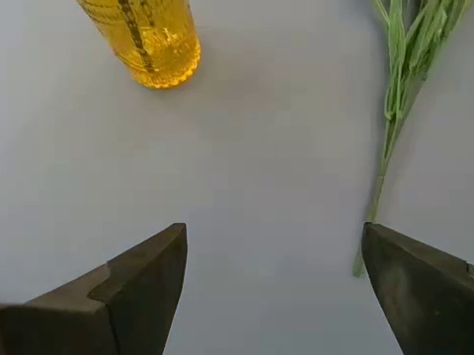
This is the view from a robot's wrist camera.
Pointing the fingers straight at the sprig at 416,40 calls for a shift of 11.6 cm right and 7.3 cm up.
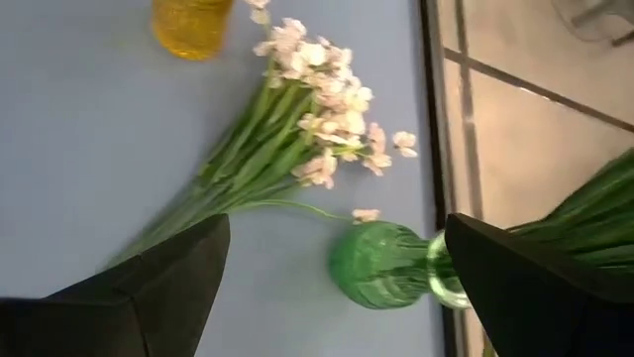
Pointing the fingers straight at the green vase at 390,267 calls for a shift of 4.5 cm right and 8.9 cm down.
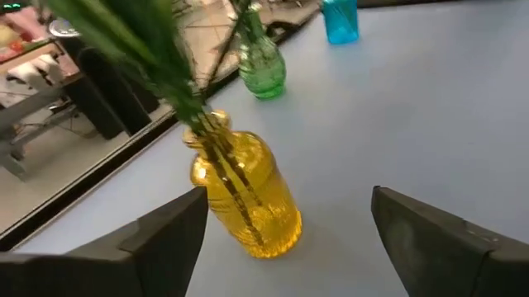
Pointing the fingers straight at the green vase at 261,61 calls for a shift of 1.9 cm left and 4.5 cm up.
